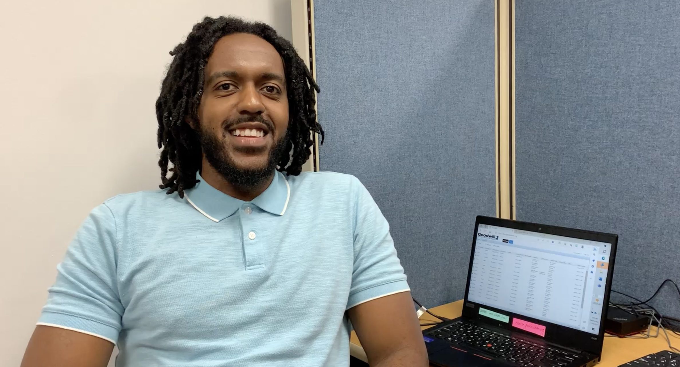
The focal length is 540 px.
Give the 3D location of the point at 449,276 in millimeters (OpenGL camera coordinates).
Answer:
(308, -261, -1530)

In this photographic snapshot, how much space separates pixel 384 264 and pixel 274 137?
33 cm

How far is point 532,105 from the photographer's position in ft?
5.08

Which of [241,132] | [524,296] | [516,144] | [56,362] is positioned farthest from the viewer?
[516,144]

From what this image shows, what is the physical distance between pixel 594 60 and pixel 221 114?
977mm

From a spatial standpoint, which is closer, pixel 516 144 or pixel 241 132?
pixel 241 132

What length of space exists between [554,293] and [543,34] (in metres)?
0.73

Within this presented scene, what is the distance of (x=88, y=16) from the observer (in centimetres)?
109

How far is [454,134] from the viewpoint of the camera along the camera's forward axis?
4.93 ft

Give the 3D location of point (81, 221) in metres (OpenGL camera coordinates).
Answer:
(-0.53, -0.08, -1.11)

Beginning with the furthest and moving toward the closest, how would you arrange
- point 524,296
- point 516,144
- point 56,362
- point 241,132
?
point 516,144, point 524,296, point 241,132, point 56,362

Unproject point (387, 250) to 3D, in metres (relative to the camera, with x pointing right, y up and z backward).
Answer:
(0.09, -0.13, -1.08)

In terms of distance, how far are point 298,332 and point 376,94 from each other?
63cm

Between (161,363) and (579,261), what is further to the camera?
(579,261)

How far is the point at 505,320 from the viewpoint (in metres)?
1.26

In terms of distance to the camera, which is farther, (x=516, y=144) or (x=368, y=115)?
(x=516, y=144)

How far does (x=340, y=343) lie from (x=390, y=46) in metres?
0.73

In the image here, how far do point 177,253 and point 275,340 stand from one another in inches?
9.0

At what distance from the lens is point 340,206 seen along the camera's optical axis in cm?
107

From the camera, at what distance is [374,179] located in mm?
1344

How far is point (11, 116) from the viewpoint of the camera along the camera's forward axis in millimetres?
1021

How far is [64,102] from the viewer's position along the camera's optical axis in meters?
1.07

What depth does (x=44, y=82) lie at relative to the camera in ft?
3.45
